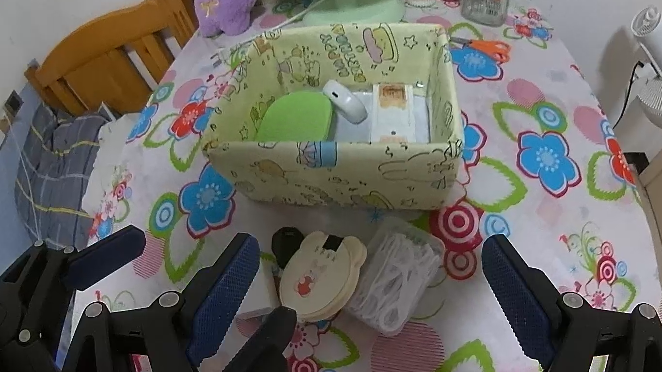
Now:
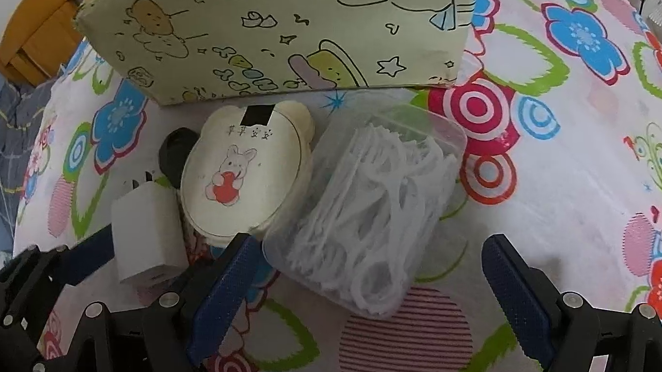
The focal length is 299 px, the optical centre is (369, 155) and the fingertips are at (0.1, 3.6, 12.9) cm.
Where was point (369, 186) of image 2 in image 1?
[392, 269]
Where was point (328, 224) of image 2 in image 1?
[370, 287]
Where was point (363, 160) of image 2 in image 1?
[390, 255]
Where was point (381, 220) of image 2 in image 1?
[396, 287]
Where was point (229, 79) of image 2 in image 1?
[309, 198]
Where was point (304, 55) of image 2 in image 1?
[360, 195]
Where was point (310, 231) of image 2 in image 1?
[360, 290]
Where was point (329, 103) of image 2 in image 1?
[370, 216]
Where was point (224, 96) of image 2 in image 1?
[303, 204]
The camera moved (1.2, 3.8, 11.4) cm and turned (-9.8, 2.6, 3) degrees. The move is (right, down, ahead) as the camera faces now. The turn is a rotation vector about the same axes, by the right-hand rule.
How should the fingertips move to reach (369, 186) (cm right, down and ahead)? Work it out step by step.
Same point in image 1: (392, 269)
Lens distortion: too large to triangulate
Depth by eye: about 12.4 cm
Right of the camera = (x - centre x) * depth / focal length = (369 - 369) * 12.4 / 299 = 0.0 cm
Down from the camera = (y - centre y) * depth / focal length = (186 - 155) * 12.4 / 299 = 1.3 cm
From the fingertips = (right, down, depth) - fingertips = (0.0, 1.3, 12.4) - (0.1, 3.6, 12.9) = (-0.1, -2.3, -0.5) cm
Between the fingers? no
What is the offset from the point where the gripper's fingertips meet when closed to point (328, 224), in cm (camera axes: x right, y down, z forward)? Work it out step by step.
Same point in image 1: (370, 287)
Lens distortion: small
Corrected for the turn = (370, 287) rotated by (9.8, -2.6, -3) degrees = (362, 230)
Parallax in x = 362 - 328 = 34 px
Pixels from centre = 362 - 369 = -7 px
Depth = (focal length * move right - pixels from centre * move ahead) / parallax = (299 * 1.2 - (-7) * 11.4) / 34 = (358.8 - (-79.8)) / 34 = 438.6 / 34 = 12.9 cm
Right of the camera = (x - centre x) * depth / focal length = (328 - 369) * 12.9 / 299 = -1.8 cm
Down from the camera = (y - centre y) * depth / focal length = (224 - 155) * 12.9 / 299 = 3.0 cm
From the fingertips = (right, down, depth) - fingertips = (-1.8, 3.0, 12.9) - (0.1, 3.6, 12.9) = (-1.9, -0.6, 0.0) cm
Between the fingers? yes
